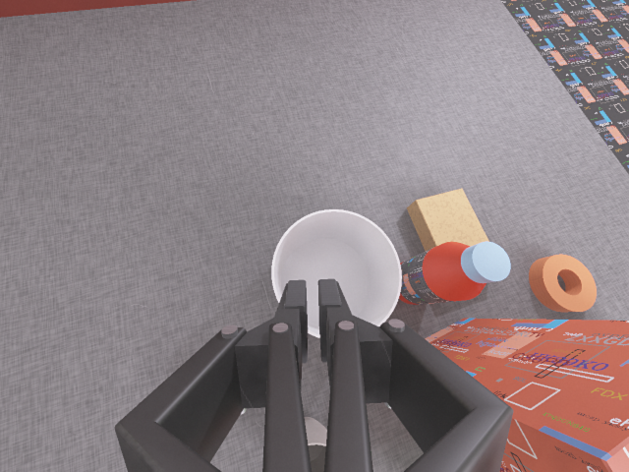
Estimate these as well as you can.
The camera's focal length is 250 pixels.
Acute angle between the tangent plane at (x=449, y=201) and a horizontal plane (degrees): 0
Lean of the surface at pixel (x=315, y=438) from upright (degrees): 1
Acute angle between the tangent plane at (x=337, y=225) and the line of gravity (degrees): 3
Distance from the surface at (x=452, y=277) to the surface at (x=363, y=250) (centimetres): 10
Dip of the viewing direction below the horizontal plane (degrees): 72
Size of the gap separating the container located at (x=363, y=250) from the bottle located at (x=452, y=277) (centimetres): 2
